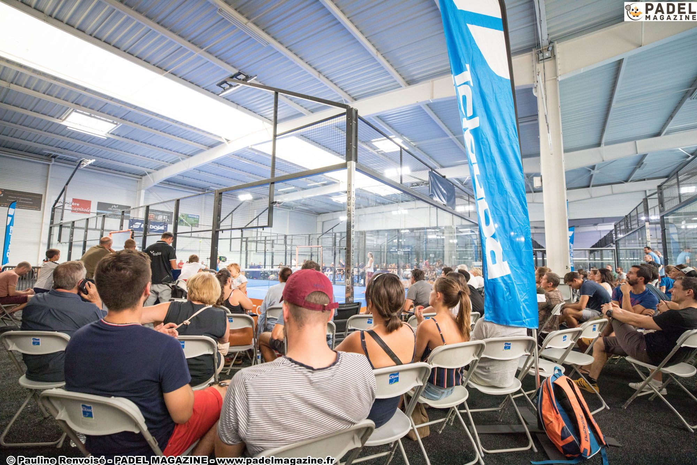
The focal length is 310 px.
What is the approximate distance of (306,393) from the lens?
104 cm

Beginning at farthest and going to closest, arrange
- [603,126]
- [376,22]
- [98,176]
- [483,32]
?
[98,176] > [603,126] > [376,22] > [483,32]

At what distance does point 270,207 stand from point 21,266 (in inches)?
196

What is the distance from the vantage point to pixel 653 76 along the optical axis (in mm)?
6938

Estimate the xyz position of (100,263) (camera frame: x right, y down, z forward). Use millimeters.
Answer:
(-1096, 136, 1375)

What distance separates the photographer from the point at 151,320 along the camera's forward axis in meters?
2.23

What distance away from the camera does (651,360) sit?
2879mm

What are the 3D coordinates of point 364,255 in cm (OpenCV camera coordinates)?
(40, 56, 759)

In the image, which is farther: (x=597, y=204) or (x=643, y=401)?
(x=597, y=204)

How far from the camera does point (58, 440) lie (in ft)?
7.16

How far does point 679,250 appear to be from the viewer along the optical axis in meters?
7.82

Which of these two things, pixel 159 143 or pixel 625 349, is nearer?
pixel 625 349

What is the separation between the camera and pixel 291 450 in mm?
1034

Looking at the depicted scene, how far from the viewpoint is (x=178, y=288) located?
593 centimetres

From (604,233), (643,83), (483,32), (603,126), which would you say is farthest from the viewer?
(604,233)

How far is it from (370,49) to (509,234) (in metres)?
5.06

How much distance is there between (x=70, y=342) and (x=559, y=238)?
24.0 ft

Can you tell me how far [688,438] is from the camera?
2414mm

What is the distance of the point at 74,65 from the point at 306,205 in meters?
13.7

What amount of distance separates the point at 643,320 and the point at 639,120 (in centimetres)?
916

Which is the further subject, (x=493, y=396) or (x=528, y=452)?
(x=493, y=396)

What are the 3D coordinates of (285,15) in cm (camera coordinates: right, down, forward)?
(-110, -380, 545)

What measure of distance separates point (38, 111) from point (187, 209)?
6966 mm
